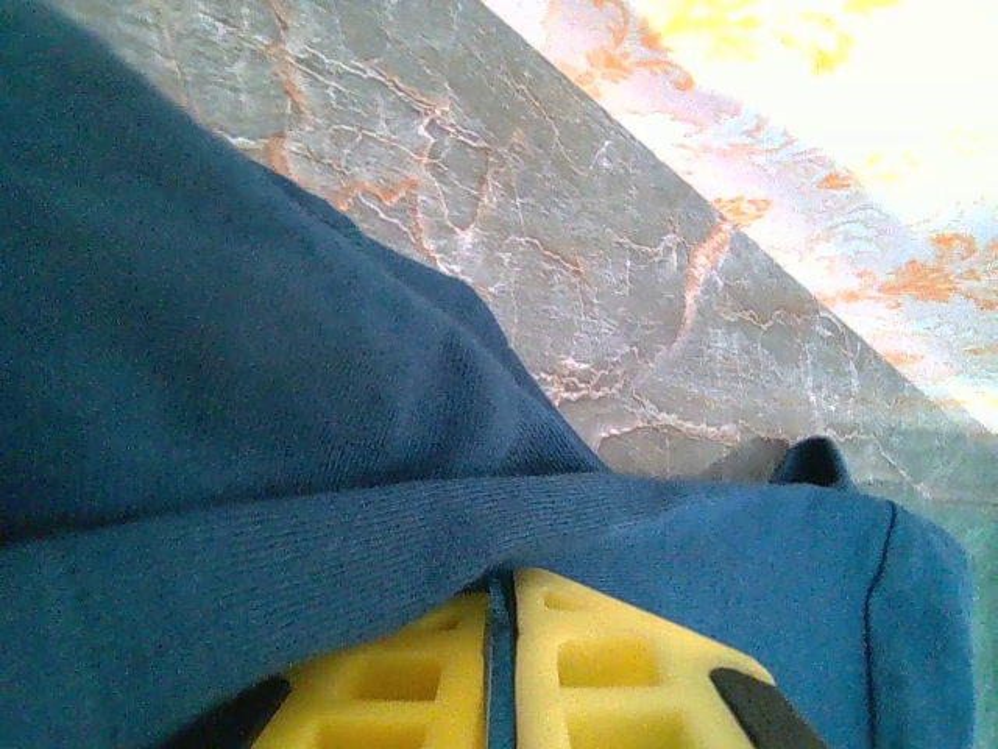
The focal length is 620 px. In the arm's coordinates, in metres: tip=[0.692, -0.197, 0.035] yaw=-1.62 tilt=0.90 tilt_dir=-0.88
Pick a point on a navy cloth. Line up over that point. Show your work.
Navy cloth: pixel (278, 436)
Going straight down, the gripper lands at: (467, 594)
Offset right in the image ≈ -0.032 m
Offset up in the image ≈ 0.025 m
Image right, in the arm's axes = (cos(yaw), sin(yaw)) = (cos(-1.62), sin(-1.62)) = (-0.049, -0.999)
Image up, in the arm's axes = (-sin(yaw), cos(yaw)) = (0.999, -0.049)
Move = offset right × image right + offset up × image up = -0.032 × (-0.049, -0.999) + 0.025 × (0.999, -0.049) = (0.027, 0.031) m
Goal = tip + move = (0.692, -0.197) + (0.027, 0.031) = (0.719, -0.166) m
Distance to move = √(0.027² + 0.031²) = 0.041 m
Lined up to begin with (within 0.02 m)? 0.041 ≥ 0.02, so no
